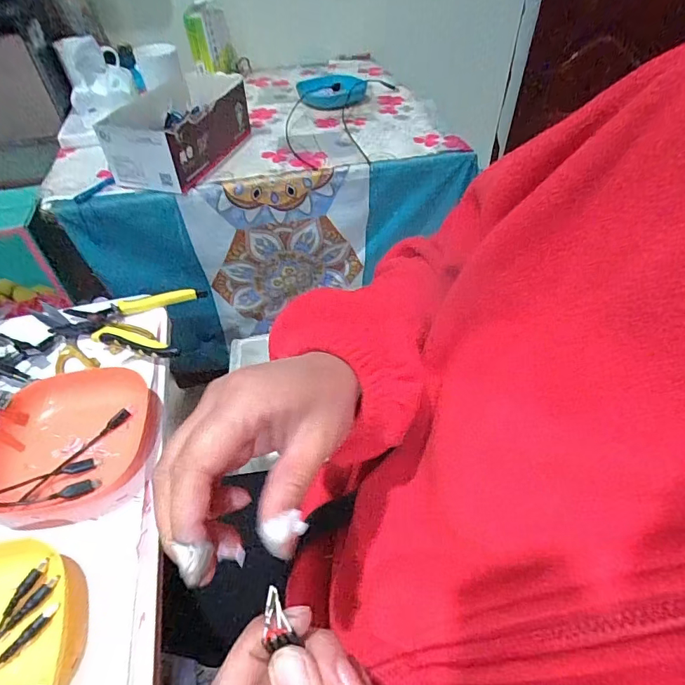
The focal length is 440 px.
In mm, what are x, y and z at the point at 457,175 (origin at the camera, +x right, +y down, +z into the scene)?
(210, -304, 794)

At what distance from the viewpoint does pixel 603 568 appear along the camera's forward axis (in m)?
0.175

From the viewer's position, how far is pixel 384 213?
0.812 metres

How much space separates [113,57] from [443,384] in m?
0.965

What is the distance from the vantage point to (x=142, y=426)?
412 millimetres

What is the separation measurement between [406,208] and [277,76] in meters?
0.491

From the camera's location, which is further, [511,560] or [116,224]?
[116,224]

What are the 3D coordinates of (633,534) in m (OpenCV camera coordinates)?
(0.116, 0.077, 0.174)

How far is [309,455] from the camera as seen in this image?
213 millimetres

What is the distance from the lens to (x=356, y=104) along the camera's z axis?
0.881 m

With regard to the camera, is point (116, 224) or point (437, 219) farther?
point (437, 219)

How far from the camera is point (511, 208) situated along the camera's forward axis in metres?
0.258

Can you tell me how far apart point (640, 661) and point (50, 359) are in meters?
0.538

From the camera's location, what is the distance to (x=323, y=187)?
28.91 inches

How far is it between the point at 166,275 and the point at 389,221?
16.73 inches

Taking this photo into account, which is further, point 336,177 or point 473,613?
point 336,177

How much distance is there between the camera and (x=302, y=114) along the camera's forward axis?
2.801ft

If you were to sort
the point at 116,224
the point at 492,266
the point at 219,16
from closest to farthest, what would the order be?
1. the point at 492,266
2. the point at 116,224
3. the point at 219,16

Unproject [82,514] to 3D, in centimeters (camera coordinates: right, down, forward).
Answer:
(-21.3, 14.0, 35.7)

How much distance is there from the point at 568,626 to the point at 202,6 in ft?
3.537

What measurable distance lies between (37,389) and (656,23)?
0.916m

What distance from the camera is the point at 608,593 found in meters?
0.171

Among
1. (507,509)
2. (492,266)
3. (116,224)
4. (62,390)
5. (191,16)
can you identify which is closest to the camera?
(507,509)
